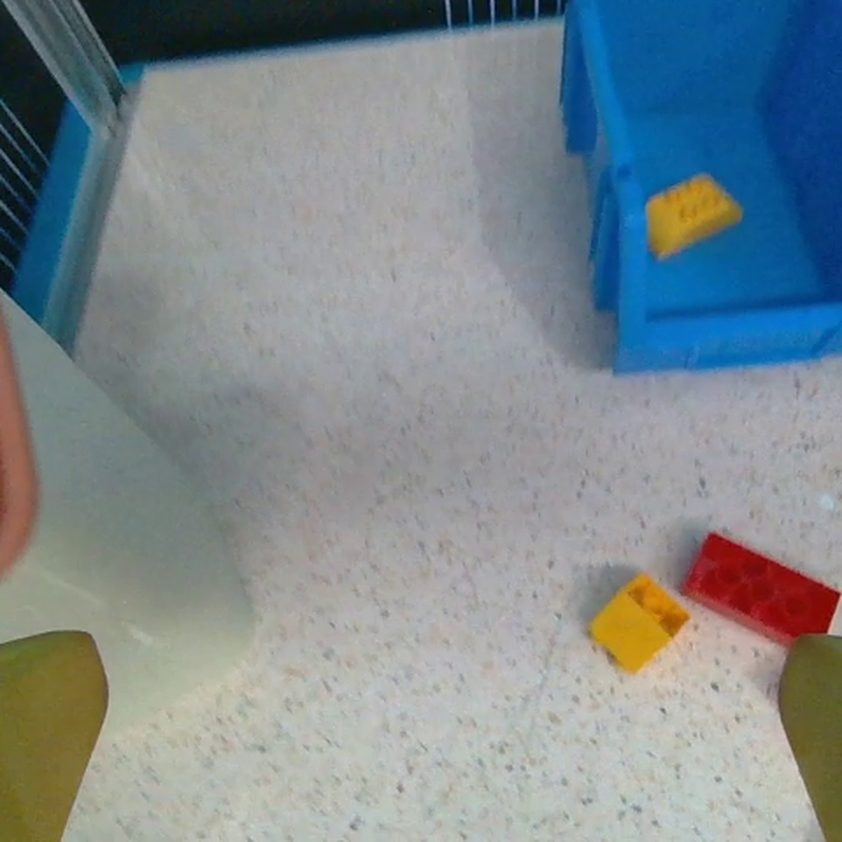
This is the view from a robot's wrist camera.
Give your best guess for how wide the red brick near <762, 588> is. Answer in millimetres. about 35 millimetres
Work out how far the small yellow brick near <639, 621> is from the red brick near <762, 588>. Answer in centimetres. about 6.3 centimetres
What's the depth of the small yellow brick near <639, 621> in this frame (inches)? about 12.6 inches
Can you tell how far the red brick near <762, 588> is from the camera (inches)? about 12.8 inches
